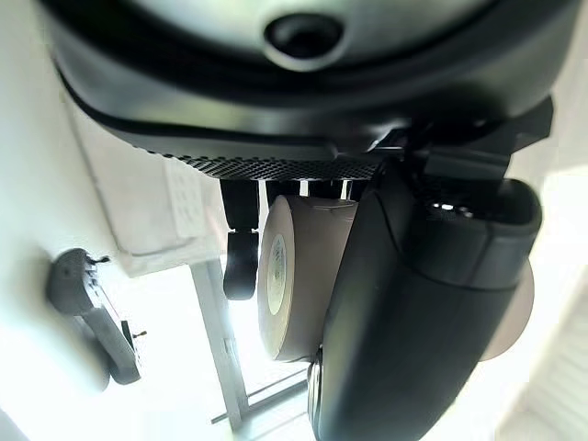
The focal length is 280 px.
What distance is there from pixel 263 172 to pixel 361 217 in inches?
1.53

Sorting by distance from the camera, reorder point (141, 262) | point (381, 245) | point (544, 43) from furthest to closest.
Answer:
1. point (141, 262)
2. point (381, 245)
3. point (544, 43)

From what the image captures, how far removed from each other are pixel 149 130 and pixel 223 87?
0.070 ft

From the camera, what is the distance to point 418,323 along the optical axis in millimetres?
67

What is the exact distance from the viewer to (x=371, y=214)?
0.069 meters

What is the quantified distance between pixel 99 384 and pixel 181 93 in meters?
0.494

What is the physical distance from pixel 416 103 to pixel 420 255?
0.031m

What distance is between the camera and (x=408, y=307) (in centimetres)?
6.6

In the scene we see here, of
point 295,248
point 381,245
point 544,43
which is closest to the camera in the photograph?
point 544,43

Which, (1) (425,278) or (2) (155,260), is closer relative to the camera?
(1) (425,278)

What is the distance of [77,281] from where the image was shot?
30.3 centimetres

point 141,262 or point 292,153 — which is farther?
point 141,262

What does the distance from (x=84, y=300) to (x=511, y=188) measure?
38.7cm

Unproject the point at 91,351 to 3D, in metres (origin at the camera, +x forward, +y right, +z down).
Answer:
(0.387, -0.299, 0.166)

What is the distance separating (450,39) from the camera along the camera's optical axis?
0.046 meters

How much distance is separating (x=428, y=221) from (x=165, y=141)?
60 millimetres

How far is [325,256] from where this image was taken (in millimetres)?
94

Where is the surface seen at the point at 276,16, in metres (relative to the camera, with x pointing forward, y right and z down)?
(0.044, -0.005, -0.033)

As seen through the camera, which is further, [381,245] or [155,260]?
[155,260]

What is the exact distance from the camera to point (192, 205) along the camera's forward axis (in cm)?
75.0

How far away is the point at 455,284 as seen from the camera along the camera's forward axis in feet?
0.199

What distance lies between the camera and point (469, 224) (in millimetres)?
55

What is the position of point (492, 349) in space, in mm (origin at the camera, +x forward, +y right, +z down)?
(109, 72, 46)
